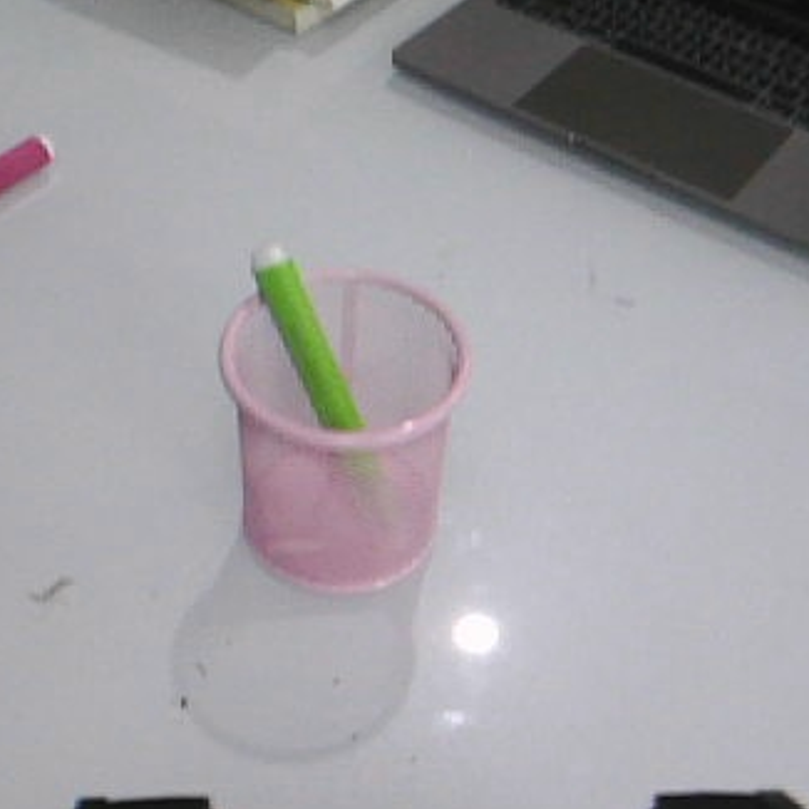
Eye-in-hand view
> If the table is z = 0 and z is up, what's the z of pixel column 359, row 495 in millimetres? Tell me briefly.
It's 64 millimetres up.
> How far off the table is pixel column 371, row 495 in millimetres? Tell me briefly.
Its height is 64 millimetres.
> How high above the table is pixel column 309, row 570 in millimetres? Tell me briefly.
It's 15 millimetres up.
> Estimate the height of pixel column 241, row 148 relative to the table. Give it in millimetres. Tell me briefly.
It's 0 millimetres up.
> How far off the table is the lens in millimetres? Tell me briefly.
It's 404 millimetres up.
